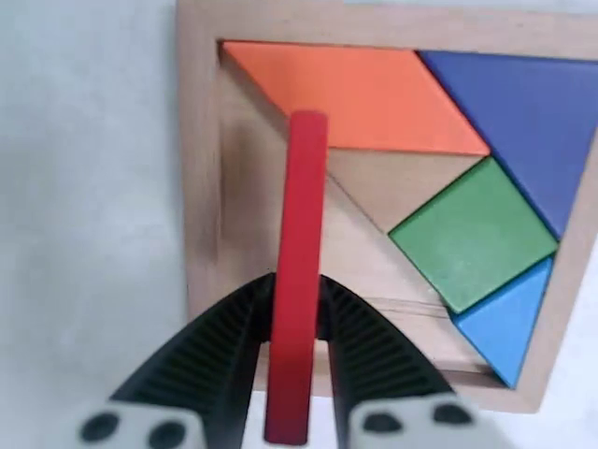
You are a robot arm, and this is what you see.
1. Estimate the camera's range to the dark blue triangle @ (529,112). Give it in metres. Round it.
0.11 m
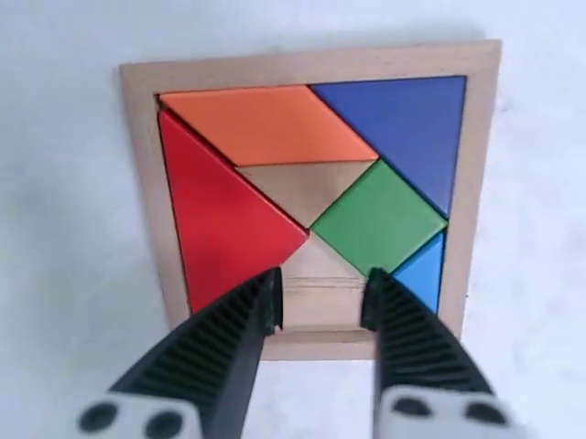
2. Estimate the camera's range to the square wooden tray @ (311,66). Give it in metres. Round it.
0.13 m
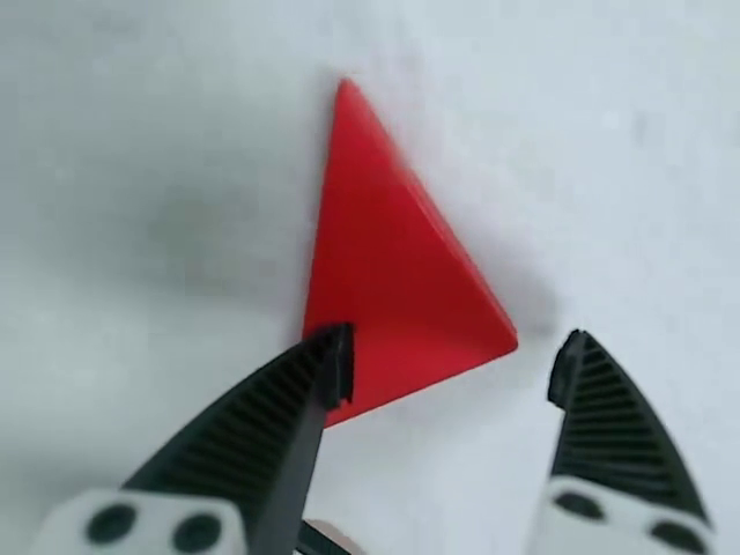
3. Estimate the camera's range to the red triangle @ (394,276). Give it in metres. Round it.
0.12 m
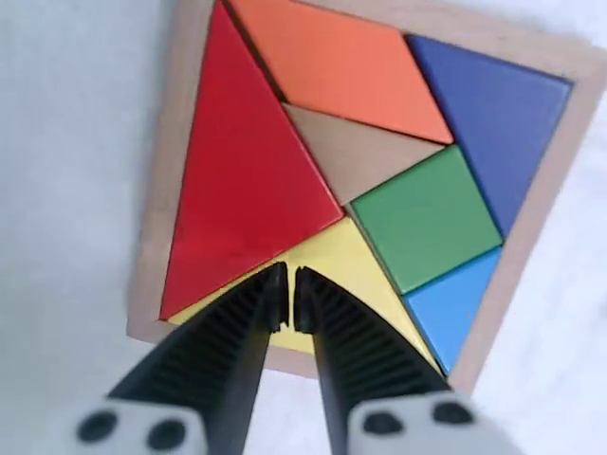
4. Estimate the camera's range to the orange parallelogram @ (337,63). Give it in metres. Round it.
0.12 m
